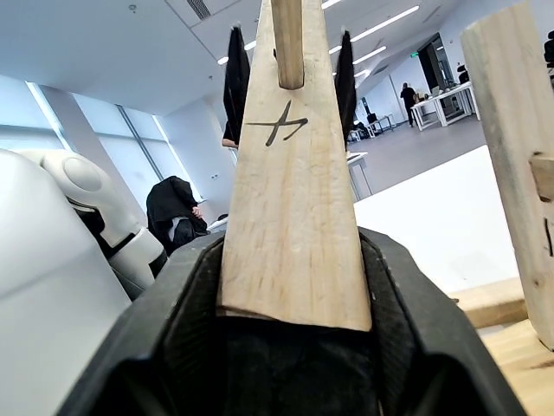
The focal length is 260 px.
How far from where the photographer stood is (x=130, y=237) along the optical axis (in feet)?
0.965

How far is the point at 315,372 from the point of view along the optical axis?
2.61 inches

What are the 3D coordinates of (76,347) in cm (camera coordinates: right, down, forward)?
(-13.5, 8.1, 16.8)

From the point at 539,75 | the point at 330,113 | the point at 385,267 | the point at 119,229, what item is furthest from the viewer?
the point at 119,229

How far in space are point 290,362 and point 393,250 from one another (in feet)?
0.133

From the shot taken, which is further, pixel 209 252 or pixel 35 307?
pixel 35 307

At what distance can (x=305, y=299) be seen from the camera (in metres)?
0.070

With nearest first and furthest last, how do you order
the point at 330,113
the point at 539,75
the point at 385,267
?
the point at 385,267
the point at 330,113
the point at 539,75

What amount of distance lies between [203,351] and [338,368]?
0.034m

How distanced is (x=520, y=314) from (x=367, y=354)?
0.771 ft

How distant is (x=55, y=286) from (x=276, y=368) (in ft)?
0.596

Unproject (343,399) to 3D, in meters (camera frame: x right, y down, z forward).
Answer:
(0.014, 0.043, 0.064)

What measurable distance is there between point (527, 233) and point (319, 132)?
15.5 cm

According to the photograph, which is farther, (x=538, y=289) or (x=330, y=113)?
(x=538, y=289)

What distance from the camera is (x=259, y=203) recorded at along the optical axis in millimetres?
87

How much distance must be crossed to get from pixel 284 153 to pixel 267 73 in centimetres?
4.6

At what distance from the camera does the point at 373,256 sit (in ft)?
0.237

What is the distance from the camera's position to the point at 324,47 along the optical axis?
12.8 centimetres

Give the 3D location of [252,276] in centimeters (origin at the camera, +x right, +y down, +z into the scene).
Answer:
(-1.0, 1.6, 7.5)

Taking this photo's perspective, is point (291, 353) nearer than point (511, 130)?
Yes

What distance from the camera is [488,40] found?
0.154 metres

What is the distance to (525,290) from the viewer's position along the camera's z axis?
176 millimetres

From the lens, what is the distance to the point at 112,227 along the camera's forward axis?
0.906 ft
